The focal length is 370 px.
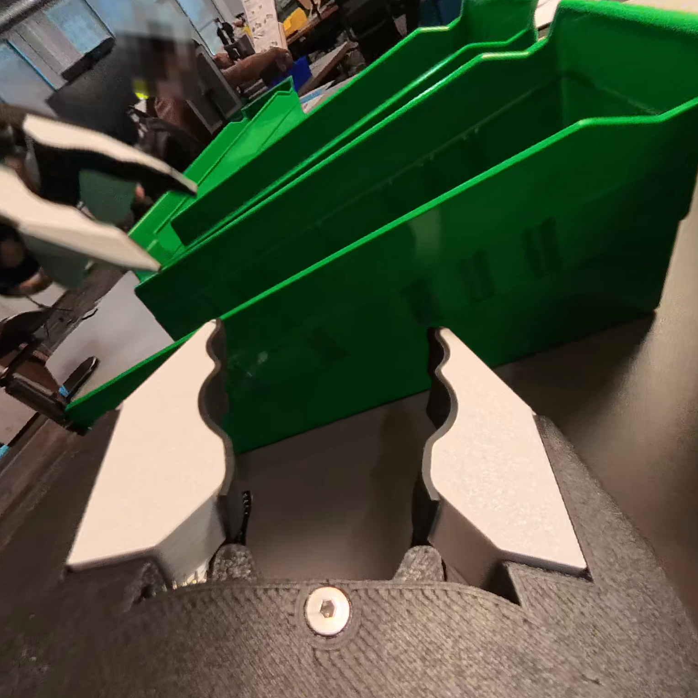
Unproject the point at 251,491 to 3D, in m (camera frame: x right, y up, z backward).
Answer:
(-0.061, -0.088, -0.222)

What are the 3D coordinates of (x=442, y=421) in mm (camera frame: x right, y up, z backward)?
(25, -20, -102)

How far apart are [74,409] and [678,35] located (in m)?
0.293

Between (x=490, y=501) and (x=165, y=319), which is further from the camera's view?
(x=165, y=319)

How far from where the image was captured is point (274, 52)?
2.285 meters

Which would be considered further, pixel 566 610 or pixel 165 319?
pixel 165 319

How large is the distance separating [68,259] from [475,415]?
23.0cm

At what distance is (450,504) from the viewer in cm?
7.0

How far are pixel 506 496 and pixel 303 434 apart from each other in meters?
0.170

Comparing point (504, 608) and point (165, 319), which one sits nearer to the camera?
point (504, 608)

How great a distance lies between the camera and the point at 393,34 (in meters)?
3.701

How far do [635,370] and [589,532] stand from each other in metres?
0.120

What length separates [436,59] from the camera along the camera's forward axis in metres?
0.265

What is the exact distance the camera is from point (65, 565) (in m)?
0.055

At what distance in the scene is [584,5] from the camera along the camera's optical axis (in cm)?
15.3

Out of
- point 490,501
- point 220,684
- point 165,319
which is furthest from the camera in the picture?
point 165,319

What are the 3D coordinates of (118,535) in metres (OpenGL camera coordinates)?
(-0.039, -0.032, -0.060)

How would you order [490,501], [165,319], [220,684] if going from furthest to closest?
[165,319] > [490,501] > [220,684]

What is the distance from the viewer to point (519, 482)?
7.5cm

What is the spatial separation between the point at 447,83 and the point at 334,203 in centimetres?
7.8

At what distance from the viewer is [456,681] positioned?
0.145ft

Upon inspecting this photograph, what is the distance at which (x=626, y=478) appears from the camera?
0.138 meters

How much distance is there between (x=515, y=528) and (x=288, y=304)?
0.371ft
